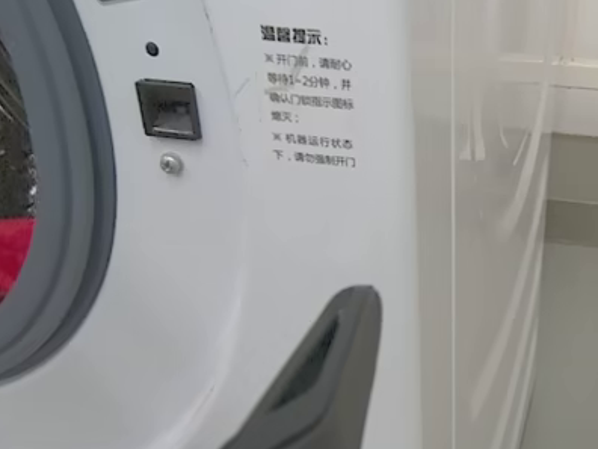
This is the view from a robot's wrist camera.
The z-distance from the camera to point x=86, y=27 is 0.30m.
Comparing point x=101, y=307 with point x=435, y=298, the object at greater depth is point x=101, y=307.
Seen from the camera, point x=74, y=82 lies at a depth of 0.31m.
